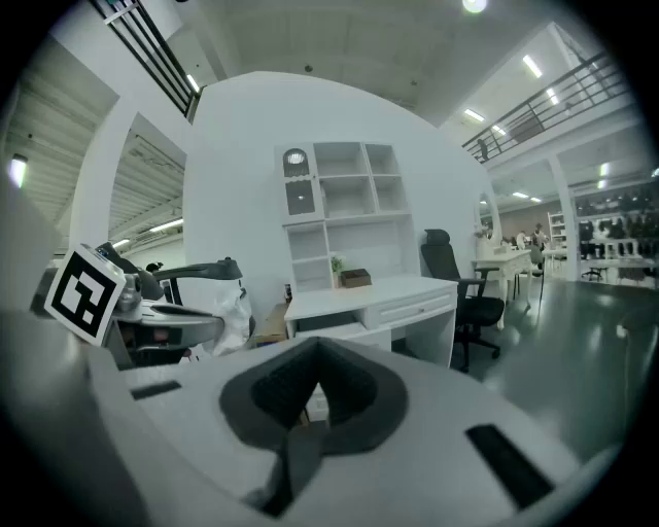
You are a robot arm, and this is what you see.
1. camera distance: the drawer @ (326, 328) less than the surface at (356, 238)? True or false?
true
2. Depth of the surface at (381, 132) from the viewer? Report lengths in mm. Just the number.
1292
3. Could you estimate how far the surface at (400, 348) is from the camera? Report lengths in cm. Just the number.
131
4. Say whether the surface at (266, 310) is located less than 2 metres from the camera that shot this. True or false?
true
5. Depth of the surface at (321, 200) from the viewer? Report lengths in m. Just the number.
1.00
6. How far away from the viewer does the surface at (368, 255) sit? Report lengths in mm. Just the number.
1307
